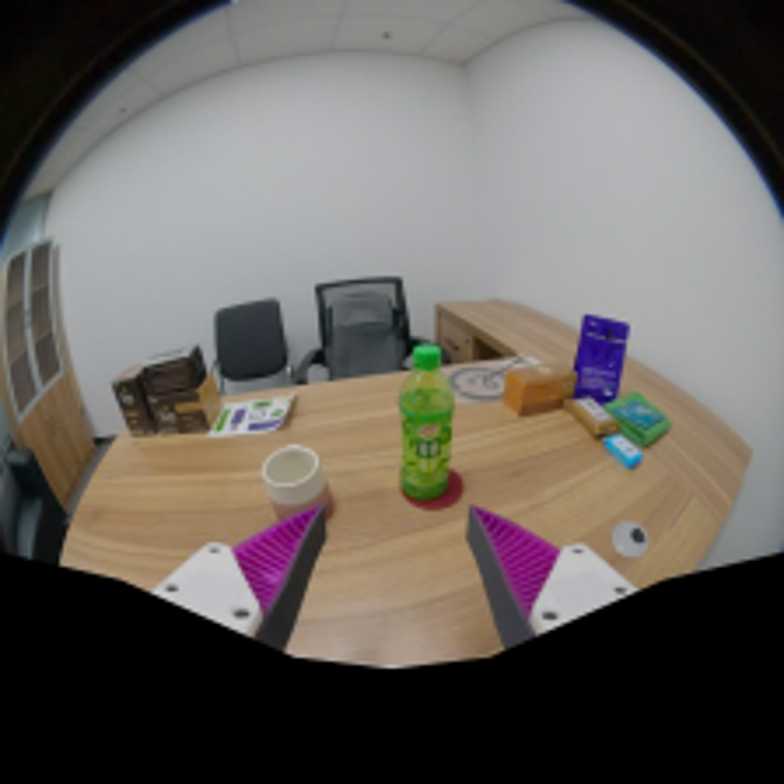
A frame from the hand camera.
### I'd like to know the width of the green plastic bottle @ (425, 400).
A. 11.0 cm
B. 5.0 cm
B.

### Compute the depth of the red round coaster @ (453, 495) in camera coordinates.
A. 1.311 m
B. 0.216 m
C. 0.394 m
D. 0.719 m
C.

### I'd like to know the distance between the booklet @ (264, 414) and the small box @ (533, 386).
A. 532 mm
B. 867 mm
A.

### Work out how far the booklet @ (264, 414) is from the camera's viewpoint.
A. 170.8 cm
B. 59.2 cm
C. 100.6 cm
B.

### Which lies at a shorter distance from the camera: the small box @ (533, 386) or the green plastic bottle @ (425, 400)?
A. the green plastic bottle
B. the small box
A.

